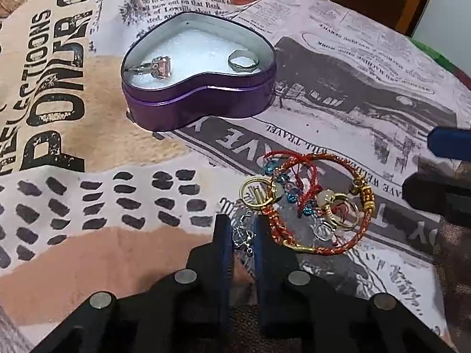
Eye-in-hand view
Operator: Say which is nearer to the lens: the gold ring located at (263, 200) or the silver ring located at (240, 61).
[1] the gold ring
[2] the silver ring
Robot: 1
